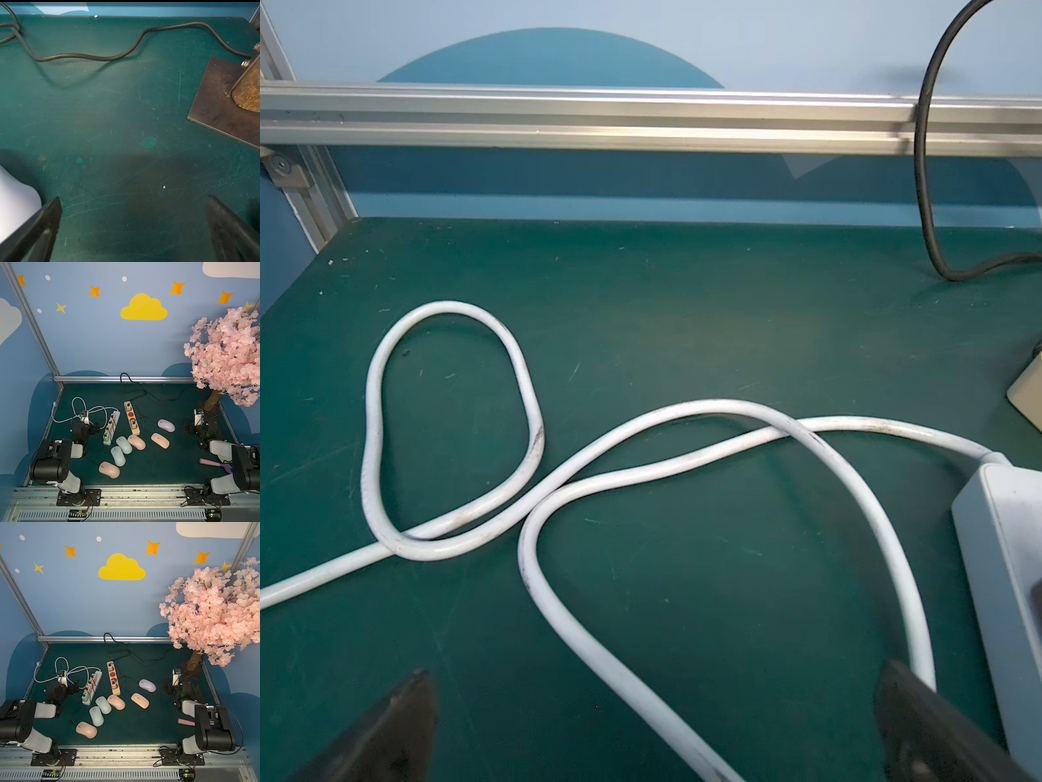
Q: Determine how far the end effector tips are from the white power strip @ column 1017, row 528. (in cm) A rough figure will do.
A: about 15 cm
